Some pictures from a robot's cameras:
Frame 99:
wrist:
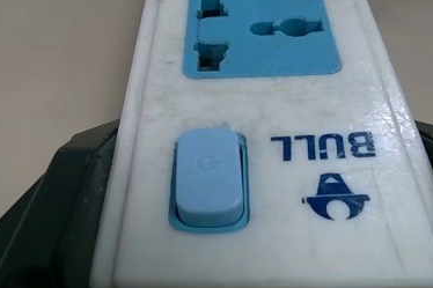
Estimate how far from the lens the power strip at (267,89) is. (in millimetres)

~88 millimetres

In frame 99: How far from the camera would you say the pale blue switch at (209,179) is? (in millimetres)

~71 millimetres

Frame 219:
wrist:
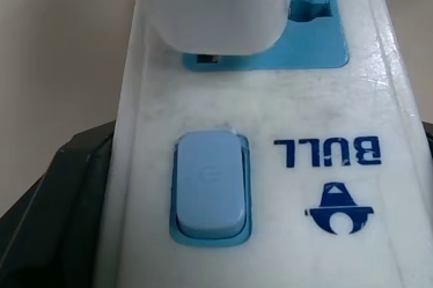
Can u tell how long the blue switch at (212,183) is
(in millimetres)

~18 millimetres

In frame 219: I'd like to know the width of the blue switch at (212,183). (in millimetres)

~12 millimetres

